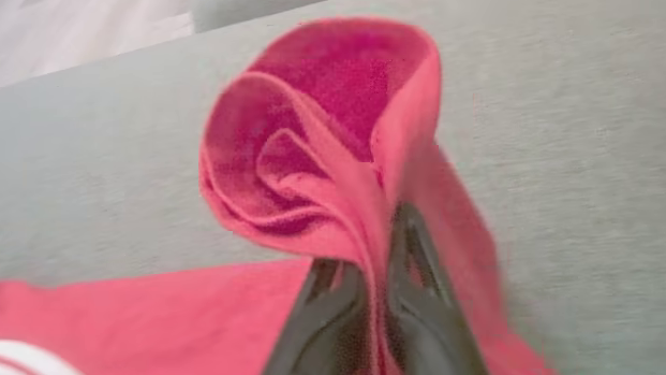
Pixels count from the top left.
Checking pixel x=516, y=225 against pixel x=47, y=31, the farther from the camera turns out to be pixel x=47, y=31.
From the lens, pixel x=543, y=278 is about 8 inches away.
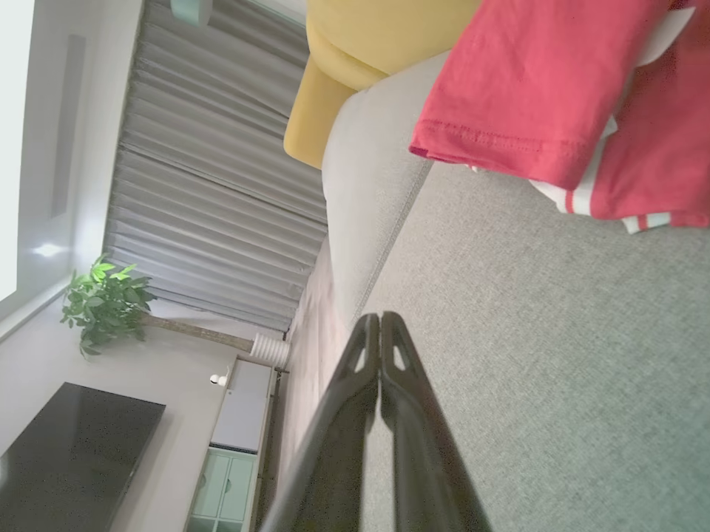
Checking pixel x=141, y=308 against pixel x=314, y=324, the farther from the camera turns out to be pixel x=141, y=308.
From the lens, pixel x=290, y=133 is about 110 inches away.
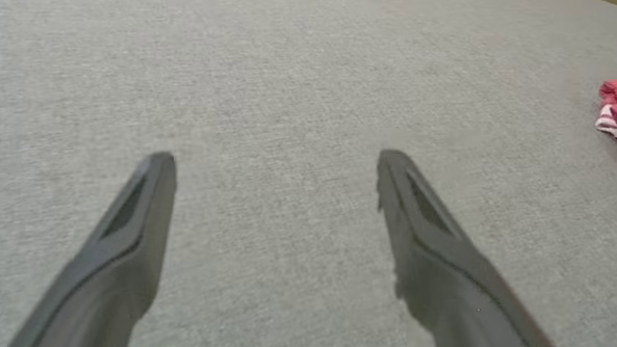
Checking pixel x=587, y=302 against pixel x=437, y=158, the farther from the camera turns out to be pixel x=437, y=158.
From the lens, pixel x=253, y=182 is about 8 inches away.
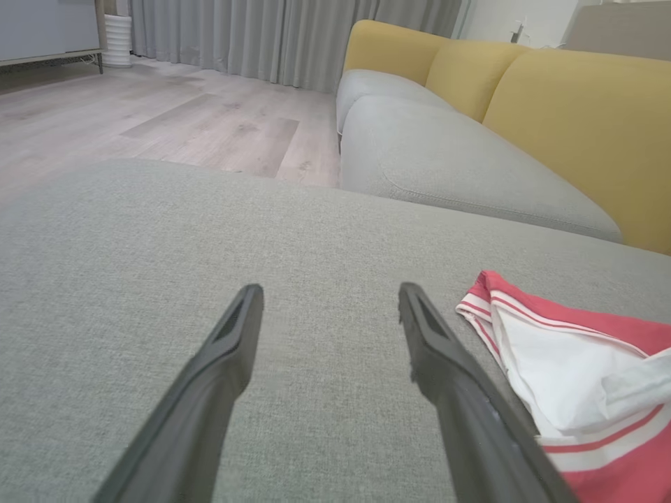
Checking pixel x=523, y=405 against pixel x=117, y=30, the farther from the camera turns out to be pixel x=117, y=30.
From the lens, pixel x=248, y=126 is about 79 inches away.
